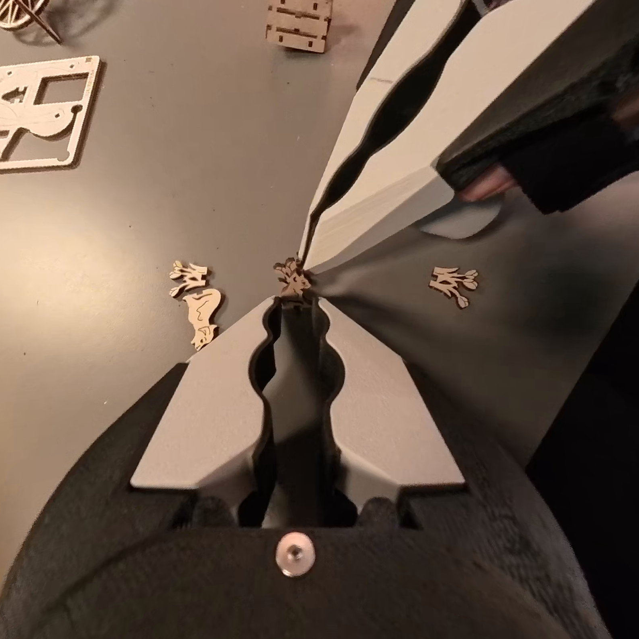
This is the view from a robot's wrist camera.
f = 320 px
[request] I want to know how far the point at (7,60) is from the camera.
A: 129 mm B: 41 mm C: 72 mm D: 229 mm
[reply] D
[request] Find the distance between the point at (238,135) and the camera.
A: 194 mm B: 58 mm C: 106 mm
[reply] A
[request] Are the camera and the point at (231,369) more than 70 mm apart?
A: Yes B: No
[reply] A
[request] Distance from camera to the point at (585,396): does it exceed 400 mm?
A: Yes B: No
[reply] B
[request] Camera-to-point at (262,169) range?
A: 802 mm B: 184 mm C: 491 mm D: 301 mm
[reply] B
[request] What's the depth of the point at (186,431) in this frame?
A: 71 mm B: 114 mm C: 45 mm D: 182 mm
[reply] A
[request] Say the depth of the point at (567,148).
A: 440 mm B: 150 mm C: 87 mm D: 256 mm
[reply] C
